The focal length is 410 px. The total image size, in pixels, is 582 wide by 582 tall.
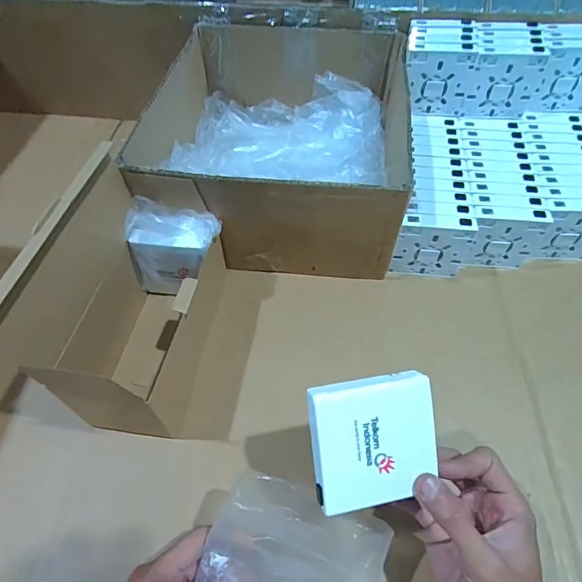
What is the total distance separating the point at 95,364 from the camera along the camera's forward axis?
435mm

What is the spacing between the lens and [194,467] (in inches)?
15.51

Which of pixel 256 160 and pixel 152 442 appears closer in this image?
pixel 152 442

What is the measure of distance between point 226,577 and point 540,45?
660 mm

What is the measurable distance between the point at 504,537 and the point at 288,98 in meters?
0.619

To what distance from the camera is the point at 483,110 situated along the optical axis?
561 mm

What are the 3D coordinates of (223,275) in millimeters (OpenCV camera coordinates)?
(-86, -20, 523)

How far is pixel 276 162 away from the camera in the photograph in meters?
0.602

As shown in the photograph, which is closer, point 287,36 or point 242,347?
point 242,347

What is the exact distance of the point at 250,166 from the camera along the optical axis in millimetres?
594

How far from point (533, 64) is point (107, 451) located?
663 millimetres

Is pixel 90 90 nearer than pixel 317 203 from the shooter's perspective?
No

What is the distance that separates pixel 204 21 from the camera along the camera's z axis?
22.71 inches

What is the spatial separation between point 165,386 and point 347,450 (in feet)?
0.755

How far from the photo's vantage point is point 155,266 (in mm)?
468

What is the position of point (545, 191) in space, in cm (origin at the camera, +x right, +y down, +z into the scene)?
(30.5, -11.9, 48.9)

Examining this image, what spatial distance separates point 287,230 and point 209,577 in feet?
1.075

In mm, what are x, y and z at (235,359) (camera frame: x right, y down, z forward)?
(-62, 77, 456)

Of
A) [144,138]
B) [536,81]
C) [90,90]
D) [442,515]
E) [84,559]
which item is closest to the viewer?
[442,515]

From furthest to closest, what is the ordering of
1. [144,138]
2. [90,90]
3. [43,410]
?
[90,90]
[144,138]
[43,410]

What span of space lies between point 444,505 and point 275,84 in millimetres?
603

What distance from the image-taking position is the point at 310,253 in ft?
1.620

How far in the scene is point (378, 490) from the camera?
28.4 centimetres
